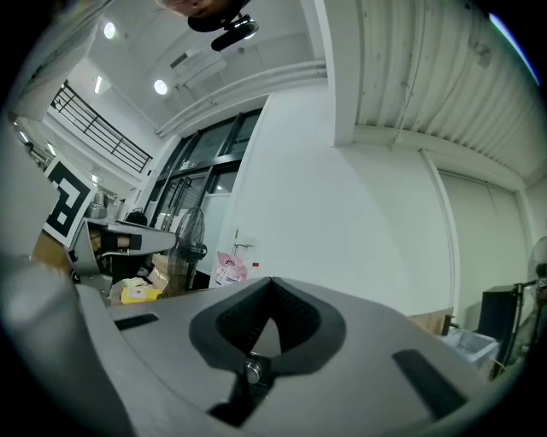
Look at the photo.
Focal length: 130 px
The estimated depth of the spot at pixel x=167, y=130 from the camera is three hundred thirty-three centimetres.
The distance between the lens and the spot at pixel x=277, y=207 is one hundred twenty-two centimetres.
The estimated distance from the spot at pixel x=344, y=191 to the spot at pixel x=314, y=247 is fifty-eight centimetres.
